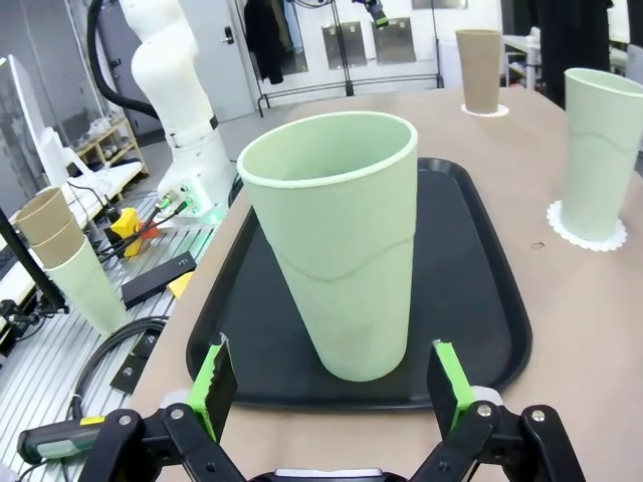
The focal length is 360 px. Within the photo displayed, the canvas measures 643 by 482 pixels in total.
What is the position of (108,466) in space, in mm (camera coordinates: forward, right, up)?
(66, -52, -52)

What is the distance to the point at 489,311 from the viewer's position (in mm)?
263

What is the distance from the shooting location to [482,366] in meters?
0.227

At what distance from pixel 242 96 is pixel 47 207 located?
11.998 feet

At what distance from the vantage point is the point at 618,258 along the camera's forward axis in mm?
275

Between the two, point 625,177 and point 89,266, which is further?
point 89,266

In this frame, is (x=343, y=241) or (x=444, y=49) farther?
(x=444, y=49)

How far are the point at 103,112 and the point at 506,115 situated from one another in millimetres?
3651

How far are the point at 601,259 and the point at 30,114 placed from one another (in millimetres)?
1061

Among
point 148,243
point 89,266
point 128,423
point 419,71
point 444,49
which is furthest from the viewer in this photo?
point 419,71

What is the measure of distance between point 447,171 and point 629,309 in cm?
27.8

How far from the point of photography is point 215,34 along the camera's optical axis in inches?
126.67

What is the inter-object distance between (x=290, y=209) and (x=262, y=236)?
0.850ft

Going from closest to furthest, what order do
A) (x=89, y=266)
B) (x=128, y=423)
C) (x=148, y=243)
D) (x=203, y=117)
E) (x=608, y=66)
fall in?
(x=128, y=423) < (x=89, y=266) < (x=203, y=117) < (x=148, y=243) < (x=608, y=66)

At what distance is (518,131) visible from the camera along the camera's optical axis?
1.722 ft

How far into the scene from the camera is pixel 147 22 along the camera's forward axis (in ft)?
1.706

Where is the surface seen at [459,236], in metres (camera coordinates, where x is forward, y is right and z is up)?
(0.341, 0.132, 0.013)

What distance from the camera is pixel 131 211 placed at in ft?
2.318

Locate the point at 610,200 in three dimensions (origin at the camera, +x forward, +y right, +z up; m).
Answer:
(0.264, 0.266, 0.046)

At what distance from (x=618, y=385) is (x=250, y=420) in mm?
265

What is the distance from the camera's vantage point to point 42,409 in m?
0.411

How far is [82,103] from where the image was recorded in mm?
2707

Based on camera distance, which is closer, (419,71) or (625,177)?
(625,177)
